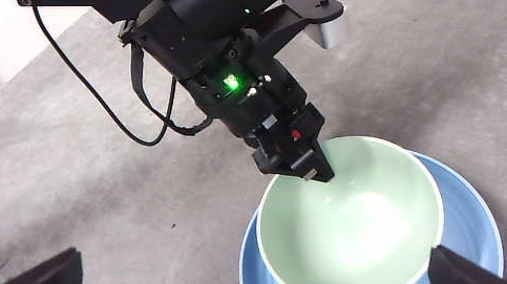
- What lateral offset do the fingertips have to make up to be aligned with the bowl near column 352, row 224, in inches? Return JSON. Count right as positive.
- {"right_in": 3.1}
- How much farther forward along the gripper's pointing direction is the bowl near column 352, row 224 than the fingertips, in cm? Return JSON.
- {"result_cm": 23.2}
